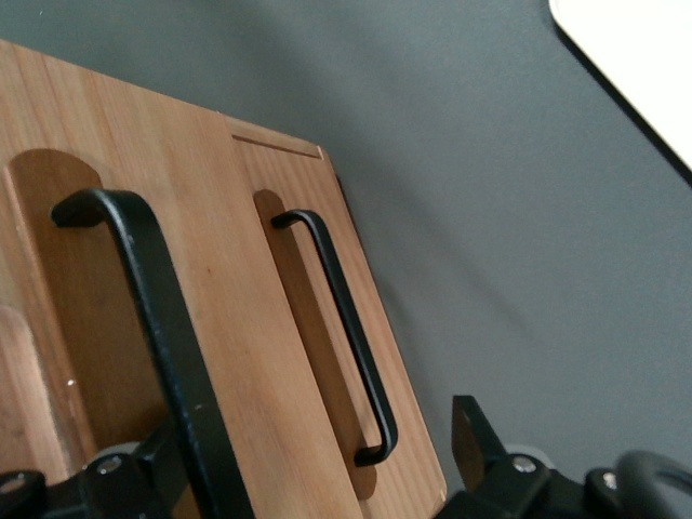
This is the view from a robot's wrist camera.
depth to the spot at pixel (x=79, y=462) (mm) = 116
the spot at pixel (x=25, y=75) depth value (mm) = 141
distance from camera to the spot at pixel (x=650, y=302) (mm) = 296
distance camera to the spot at pixel (x=524, y=121) (mm) = 321
